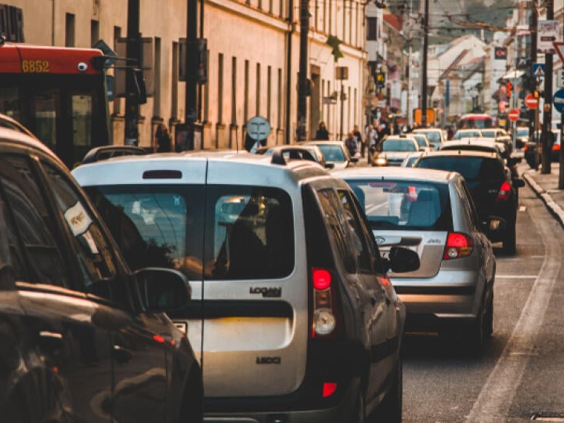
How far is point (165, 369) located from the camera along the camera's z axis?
5.21m

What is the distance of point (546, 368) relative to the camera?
11.9m

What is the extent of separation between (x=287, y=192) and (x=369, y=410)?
1.27 m

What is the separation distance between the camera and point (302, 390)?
6.92m

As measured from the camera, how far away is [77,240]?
4637 millimetres

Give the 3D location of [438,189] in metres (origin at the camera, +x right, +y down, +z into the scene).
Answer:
(1.31, -0.19, 12.96)

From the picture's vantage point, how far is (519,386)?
10.9m

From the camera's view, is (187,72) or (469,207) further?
(187,72)

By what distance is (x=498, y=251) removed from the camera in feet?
79.8

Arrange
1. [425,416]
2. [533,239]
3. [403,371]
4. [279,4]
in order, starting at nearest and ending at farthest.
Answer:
[425,416], [403,371], [533,239], [279,4]

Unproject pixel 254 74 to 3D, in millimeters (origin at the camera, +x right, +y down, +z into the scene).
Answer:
(-1027, -5192, 58492)

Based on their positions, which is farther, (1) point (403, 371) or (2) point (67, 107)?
(2) point (67, 107)

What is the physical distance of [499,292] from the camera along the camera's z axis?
18.1m

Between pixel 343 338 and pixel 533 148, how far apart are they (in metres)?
59.9

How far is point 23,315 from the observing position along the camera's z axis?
12.4 ft

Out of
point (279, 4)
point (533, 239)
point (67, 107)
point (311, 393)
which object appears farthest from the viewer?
point (279, 4)

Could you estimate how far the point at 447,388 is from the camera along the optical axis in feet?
35.7

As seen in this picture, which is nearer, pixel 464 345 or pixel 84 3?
pixel 464 345

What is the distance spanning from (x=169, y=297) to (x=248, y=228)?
6.84 ft

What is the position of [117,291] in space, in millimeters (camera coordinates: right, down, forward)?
(-519, 250, 4841)

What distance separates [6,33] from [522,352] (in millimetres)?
20415

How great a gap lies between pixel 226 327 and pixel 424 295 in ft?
18.3

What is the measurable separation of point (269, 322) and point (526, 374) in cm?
500
